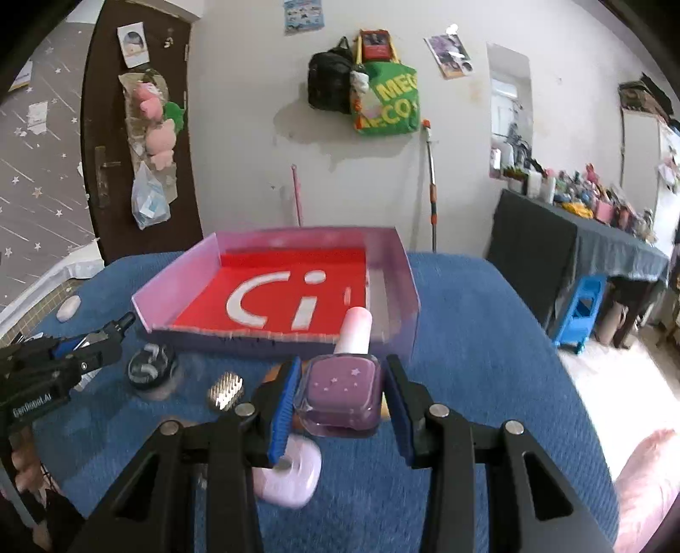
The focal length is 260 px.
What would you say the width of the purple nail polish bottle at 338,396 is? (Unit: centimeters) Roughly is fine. 3 cm.
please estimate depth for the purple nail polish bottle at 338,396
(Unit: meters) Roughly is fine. 0.10 m.
